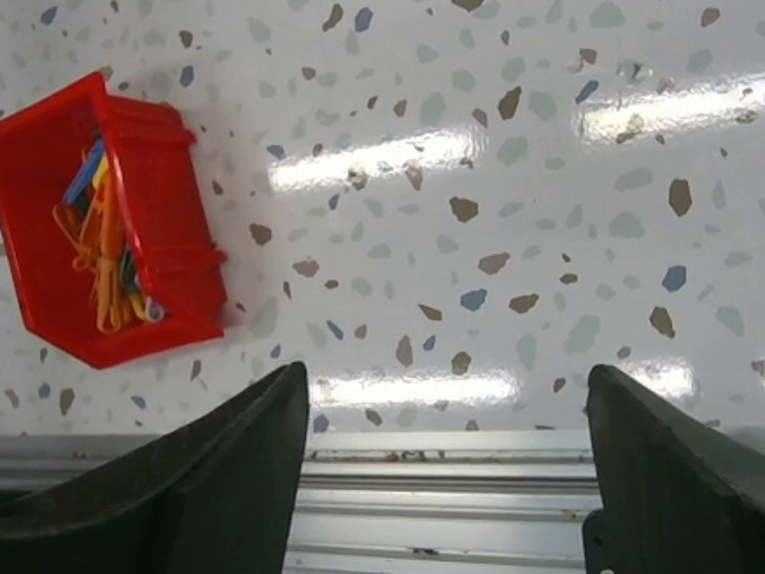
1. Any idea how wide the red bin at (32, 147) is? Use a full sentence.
The red bin at (32, 147) has a width of 131 millimetres.
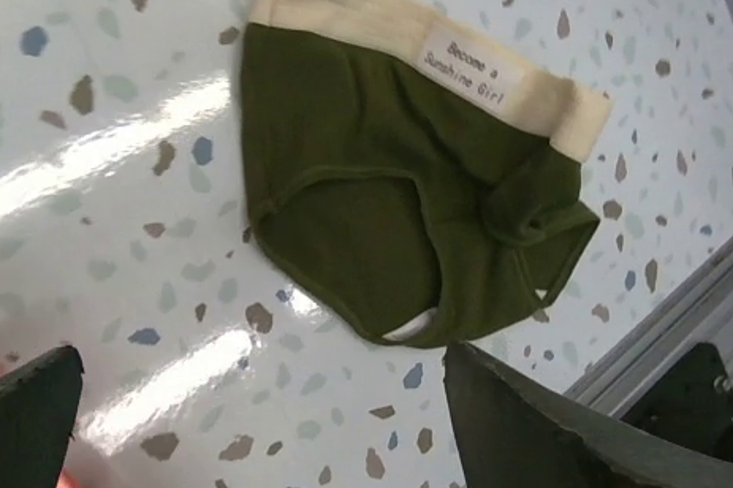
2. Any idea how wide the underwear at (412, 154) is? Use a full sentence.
The underwear at (412, 154) has a width of 186 millimetres.
